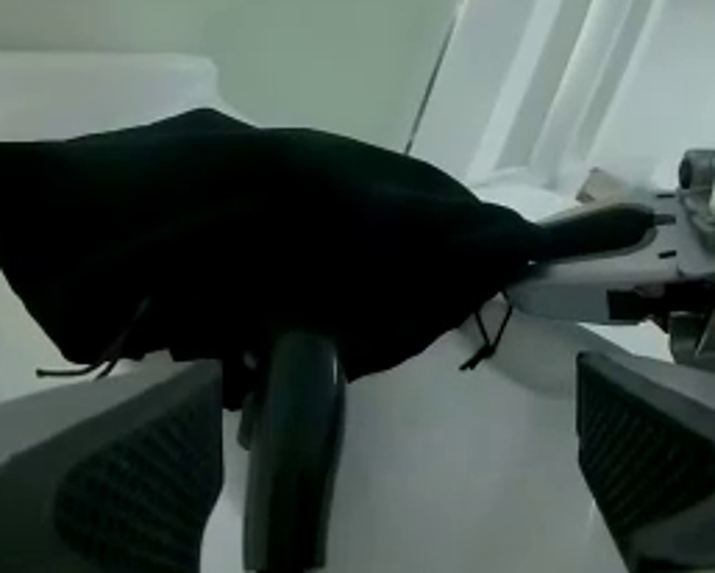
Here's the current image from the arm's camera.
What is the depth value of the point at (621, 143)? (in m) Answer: ~3.382 m
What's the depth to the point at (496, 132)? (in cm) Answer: ~111.1 cm
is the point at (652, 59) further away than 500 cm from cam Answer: no
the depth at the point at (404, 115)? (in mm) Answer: ~1074 mm
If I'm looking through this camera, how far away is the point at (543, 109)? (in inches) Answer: ~70.3 in
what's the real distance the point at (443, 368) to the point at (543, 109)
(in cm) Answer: ~197.4 cm
